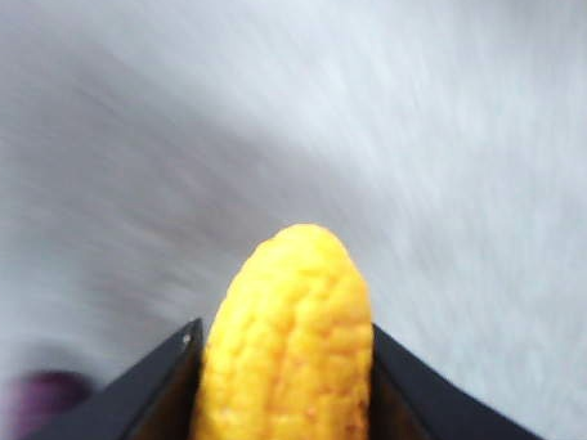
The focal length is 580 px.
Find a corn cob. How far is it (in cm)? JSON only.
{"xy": [287, 375], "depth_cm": 9.6}
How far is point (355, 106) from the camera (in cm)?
23.0
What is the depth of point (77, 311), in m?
0.251
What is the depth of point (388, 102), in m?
0.228
